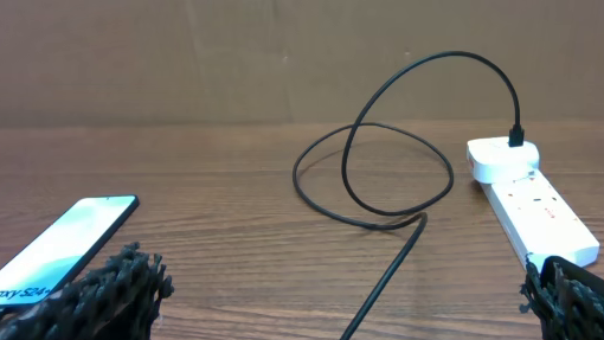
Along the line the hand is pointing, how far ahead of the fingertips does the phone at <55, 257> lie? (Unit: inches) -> 8.3
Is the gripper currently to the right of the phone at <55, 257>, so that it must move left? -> Yes.
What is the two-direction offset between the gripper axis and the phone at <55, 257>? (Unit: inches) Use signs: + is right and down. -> (-11.4, 7.5)
